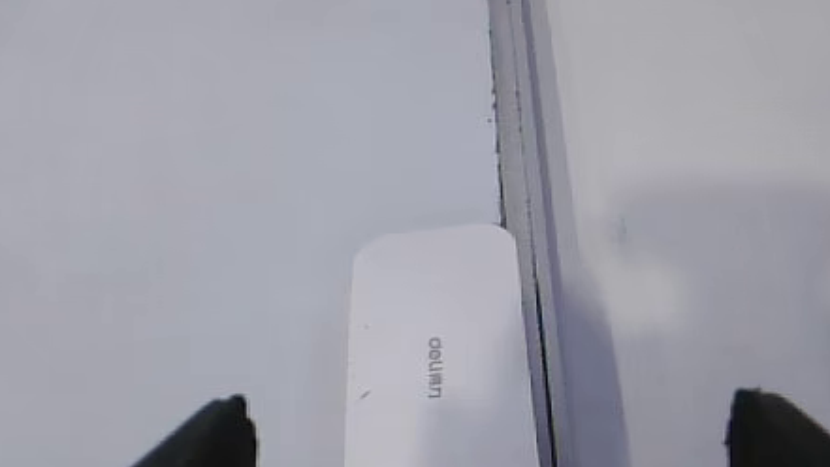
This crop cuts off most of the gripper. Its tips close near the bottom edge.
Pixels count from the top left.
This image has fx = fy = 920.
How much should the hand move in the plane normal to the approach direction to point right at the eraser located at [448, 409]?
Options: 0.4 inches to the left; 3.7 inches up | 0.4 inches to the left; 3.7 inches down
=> 0.4 inches to the left; 3.7 inches down
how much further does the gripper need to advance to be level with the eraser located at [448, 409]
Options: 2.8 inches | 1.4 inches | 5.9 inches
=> 5.9 inches
